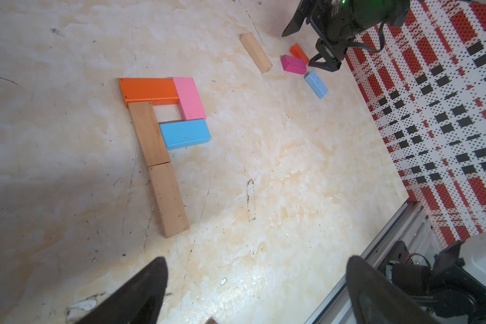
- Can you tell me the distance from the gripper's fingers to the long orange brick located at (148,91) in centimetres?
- 22.9 centimeters
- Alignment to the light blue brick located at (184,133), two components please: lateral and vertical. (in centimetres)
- 9.1 centimeters to the left, 1.3 centimeters up
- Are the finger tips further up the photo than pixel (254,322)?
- yes
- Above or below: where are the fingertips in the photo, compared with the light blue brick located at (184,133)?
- below
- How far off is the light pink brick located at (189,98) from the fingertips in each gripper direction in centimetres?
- 9.1 centimeters to the left, 4.7 centimeters up, 20.0 centimeters forward
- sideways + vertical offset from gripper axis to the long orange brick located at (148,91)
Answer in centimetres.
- 13.3 centimeters to the left, 5.9 centimeters up
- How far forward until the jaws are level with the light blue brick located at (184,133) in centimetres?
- 16.2 centimeters
